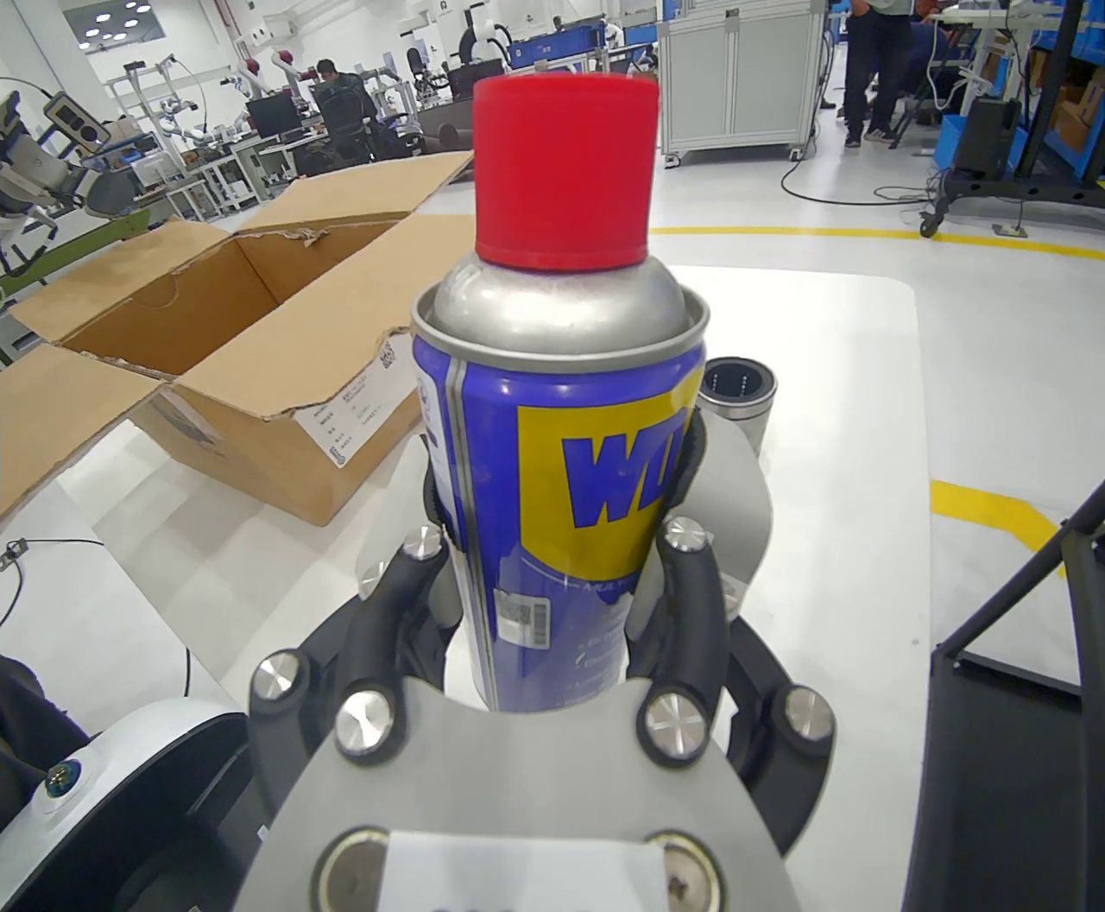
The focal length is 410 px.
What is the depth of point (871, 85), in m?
2.814
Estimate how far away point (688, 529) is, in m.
0.082
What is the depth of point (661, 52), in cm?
270.2
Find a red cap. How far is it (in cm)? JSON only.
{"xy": [565, 147], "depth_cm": 6.2}
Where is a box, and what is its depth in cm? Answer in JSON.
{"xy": [259, 352], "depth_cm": 22.9}
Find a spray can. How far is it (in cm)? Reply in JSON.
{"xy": [558, 350], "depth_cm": 6.9}
